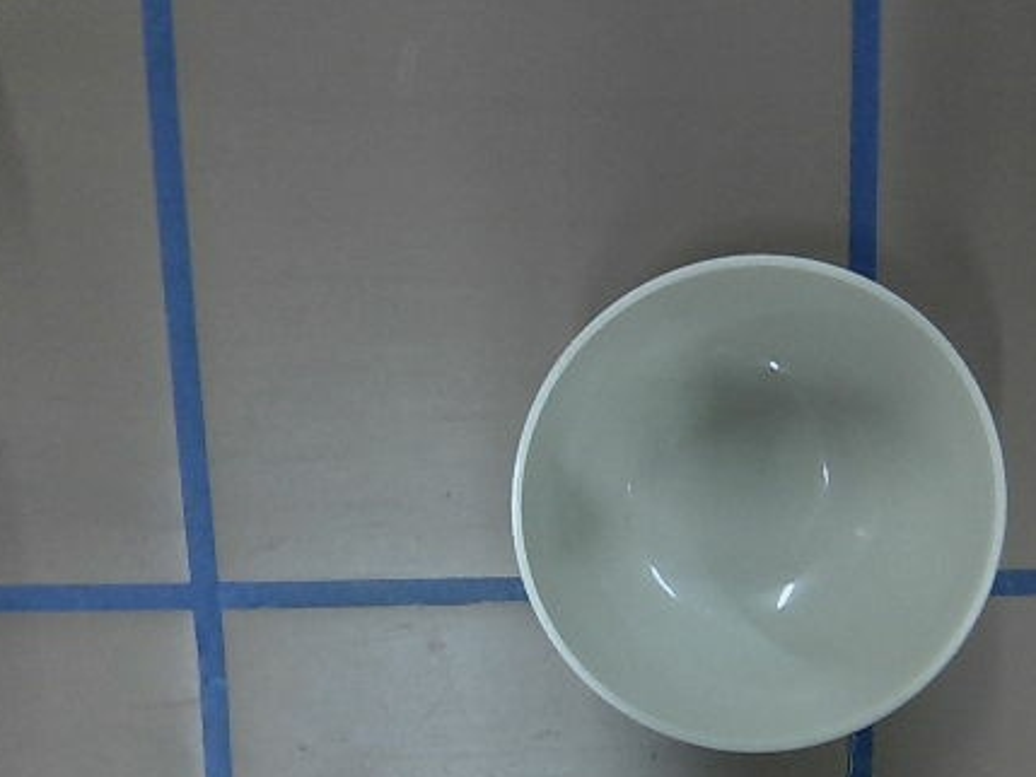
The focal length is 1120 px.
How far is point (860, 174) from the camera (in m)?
0.391
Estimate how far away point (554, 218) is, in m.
0.389
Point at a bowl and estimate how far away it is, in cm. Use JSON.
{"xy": [761, 476], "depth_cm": 41.1}
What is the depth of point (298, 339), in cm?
39.2
